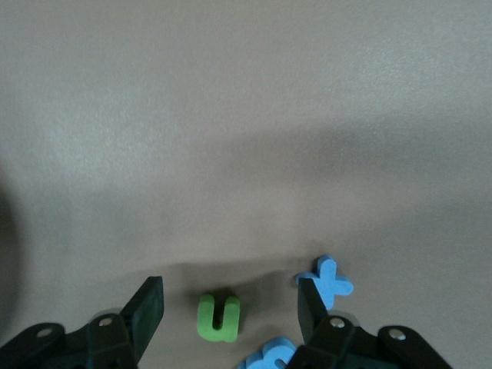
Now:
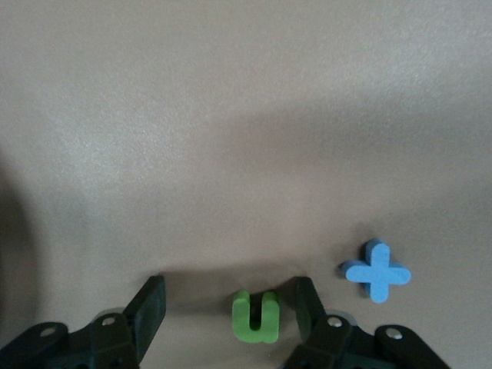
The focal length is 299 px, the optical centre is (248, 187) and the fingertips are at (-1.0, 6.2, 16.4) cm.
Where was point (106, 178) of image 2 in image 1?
[92, 187]
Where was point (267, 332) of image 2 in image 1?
[228, 332]
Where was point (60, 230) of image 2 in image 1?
[45, 231]
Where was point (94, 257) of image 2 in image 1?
[75, 258]
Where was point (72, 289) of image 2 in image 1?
[52, 286]
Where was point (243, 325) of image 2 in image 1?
[207, 325]
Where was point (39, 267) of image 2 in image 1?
[21, 265]
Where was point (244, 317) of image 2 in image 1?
[208, 318]
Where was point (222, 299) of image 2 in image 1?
[189, 300]
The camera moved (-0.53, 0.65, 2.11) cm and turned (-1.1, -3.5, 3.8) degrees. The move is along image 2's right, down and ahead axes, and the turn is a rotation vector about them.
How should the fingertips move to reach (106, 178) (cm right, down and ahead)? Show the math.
In image 1: (92, 187)
Lens distortion: small
With the camera's turn undone = (92, 187) rotated by (1.1, 3.5, -3.8) degrees = (115, 191)
Disparity in y = 191 - 178 = 13 px
Pixels from centre = 191 - 187 = 4 px
Depth = (focal length * move down - pixels from centre * move ahead) / disparity = (299 * 0.65 - 4 * 2.11) / 13 = (194.35 - 8.44) / 13 = 185.91 / 13 = 14.3 cm
Right of the camera = (x - centre x) * depth / focal length = (106 - 248) * 14.3 / 299 = -6.8 cm
Down from the camera = (y - centre y) * depth / focal length = (178 - 187) * 14.3 / 299 = -0.4 cm
Offset = (right, down, depth) - fingertips = (-6.8, -0.4, 14.3) - (-1.0, 6.2, 16.4) = (-5.8, -6.6, -2.1) cm
Between the fingers? no
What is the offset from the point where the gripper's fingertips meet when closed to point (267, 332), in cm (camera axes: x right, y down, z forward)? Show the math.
In image 1: (228, 332)
Lens distortion: small, but the point shifts too little to triangulate reliably
Depth: about 14.5 cm
Right of the camera = (x - centre x) * depth / focal length = (267 - 248) * 14.5 / 299 = 0.9 cm
Down from the camera = (y - centre y) * depth / focal length = (332 - 187) * 14.5 / 299 = 7.0 cm
Offset = (right, down, depth) - fingertips = (0.9, 7.0, 14.5) - (-1.0, 6.2, 16.4) = (1.9, 0.8, -1.9) cm
Between the fingers? yes
